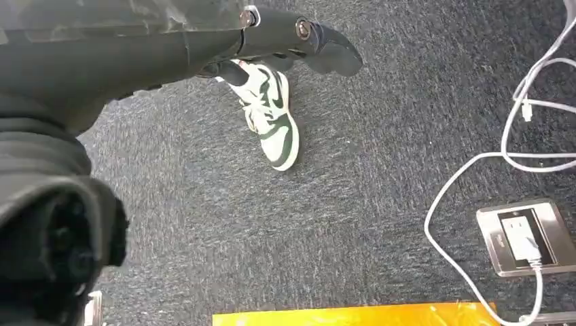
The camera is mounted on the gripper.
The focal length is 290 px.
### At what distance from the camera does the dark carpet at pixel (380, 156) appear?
Its depth is about 55.1 centimetres.

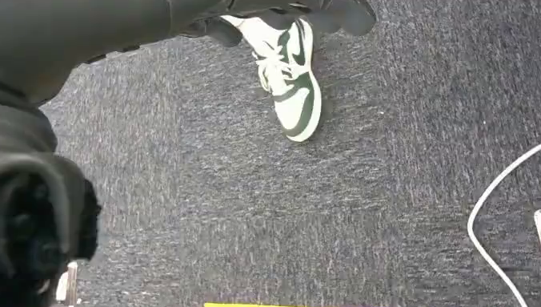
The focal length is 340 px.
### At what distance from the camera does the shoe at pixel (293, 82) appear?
Its depth is about 59.6 centimetres.

